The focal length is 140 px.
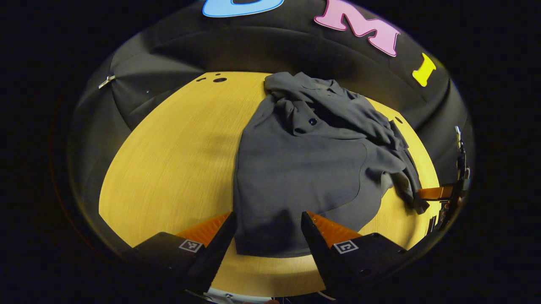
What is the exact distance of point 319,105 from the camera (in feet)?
0.773

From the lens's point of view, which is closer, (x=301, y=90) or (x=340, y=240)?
(x=340, y=240)

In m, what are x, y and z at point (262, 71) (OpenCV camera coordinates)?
(-0.035, -0.408, 0.477)

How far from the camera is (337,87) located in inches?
16.79

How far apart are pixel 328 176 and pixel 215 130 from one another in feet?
0.714

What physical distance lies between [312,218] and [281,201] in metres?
0.052

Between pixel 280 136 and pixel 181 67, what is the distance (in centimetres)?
63.8

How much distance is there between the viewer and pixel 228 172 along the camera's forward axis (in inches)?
7.36

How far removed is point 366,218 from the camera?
0.458 ft

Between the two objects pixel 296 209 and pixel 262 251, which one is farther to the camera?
pixel 296 209

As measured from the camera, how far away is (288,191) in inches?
6.72

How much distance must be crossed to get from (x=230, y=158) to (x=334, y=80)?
1.814 ft

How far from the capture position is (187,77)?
18.30 inches

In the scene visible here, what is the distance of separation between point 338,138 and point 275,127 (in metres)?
0.123

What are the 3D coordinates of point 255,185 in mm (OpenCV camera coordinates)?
(-20, 46, 174)

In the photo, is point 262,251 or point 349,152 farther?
point 349,152

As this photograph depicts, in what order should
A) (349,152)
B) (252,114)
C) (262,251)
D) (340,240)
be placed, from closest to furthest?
(340,240) < (262,251) < (349,152) < (252,114)

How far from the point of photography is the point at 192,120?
256 millimetres

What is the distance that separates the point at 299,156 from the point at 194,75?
675mm

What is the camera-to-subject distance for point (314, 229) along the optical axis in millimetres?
96

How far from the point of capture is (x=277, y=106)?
26.6 centimetres

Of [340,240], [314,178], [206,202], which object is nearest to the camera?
[340,240]

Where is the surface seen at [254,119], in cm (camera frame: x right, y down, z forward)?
(-3.2, -8.0, 26.1)
